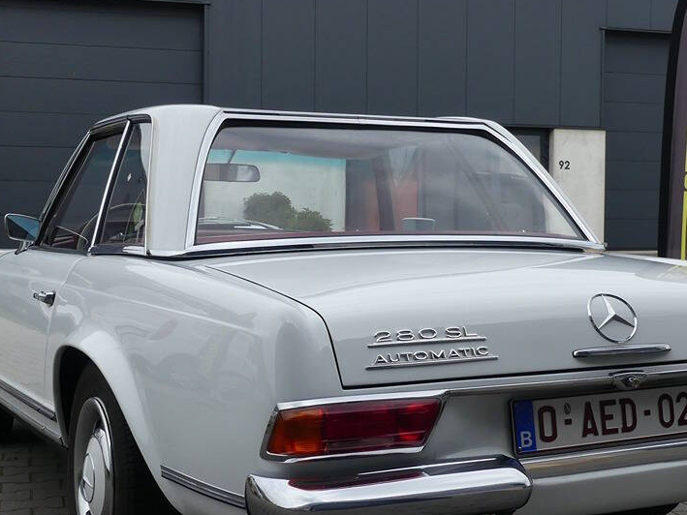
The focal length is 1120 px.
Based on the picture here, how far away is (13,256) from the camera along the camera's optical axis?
16.0ft

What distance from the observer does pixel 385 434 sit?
98.8 inches

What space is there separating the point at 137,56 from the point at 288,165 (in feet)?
60.6

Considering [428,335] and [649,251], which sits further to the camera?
[649,251]

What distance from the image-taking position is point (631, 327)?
2771 mm

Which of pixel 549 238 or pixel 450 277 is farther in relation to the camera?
pixel 549 238

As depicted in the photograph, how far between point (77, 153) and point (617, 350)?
2645mm

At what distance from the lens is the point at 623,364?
9.04ft

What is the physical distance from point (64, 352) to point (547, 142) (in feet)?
67.3

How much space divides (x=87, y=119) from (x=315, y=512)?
1977 cm

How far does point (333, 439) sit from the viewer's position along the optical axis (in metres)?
2.48

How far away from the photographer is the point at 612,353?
273 cm

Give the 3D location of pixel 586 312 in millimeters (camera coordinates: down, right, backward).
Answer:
(136, 604, -2759)

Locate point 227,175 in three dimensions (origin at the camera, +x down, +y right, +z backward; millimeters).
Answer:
(-258, -366, -3578)

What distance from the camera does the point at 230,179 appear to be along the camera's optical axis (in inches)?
141

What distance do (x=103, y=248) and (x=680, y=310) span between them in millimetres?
1977

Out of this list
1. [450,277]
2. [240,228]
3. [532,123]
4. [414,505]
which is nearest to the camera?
[414,505]

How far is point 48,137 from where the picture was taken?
2123 centimetres

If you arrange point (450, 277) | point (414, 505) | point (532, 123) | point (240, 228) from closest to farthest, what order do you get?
point (414, 505), point (450, 277), point (240, 228), point (532, 123)

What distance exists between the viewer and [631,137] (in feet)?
79.1

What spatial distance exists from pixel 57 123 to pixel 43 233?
1717 centimetres

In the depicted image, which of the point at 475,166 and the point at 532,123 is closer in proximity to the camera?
the point at 475,166

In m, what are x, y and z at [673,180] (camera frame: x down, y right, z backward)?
(-0.64, 2.76, -9.24)
